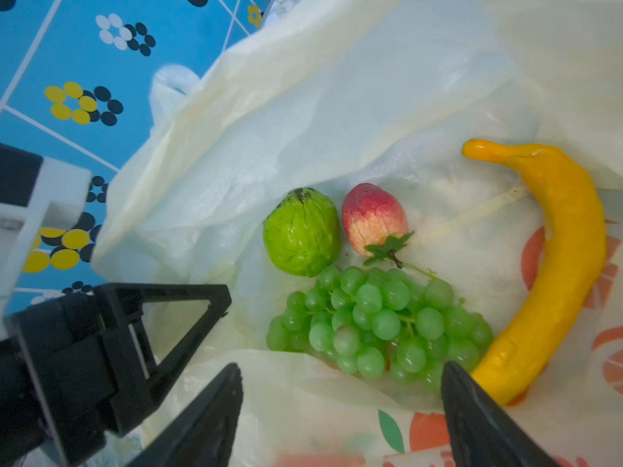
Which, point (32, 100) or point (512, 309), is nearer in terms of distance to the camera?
point (512, 309)

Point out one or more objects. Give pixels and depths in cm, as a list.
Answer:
- bumpy green fruit (300, 232): 21.2 cm
- banana (553, 263): 15.0 cm
- red-pink fruit (373, 218): 19.6 cm

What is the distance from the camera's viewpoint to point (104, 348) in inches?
5.72

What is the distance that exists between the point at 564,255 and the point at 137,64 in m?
0.529

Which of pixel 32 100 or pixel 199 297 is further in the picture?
pixel 32 100

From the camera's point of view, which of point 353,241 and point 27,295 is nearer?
point 353,241

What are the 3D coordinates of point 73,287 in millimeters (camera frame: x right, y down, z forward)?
(-348, 73, 418)

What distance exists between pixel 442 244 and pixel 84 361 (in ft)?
0.762

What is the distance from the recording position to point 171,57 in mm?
417

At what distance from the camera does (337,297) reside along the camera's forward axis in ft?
0.654

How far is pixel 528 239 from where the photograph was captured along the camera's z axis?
0.578ft

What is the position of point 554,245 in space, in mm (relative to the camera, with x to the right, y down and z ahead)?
(154, 7, 153)

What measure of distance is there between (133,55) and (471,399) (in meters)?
0.515

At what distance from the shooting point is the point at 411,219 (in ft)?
0.729

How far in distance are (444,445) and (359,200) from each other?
0.155m

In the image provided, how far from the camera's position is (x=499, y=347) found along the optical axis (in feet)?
0.496

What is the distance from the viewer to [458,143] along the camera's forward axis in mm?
217

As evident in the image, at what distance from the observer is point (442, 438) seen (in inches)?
5.88
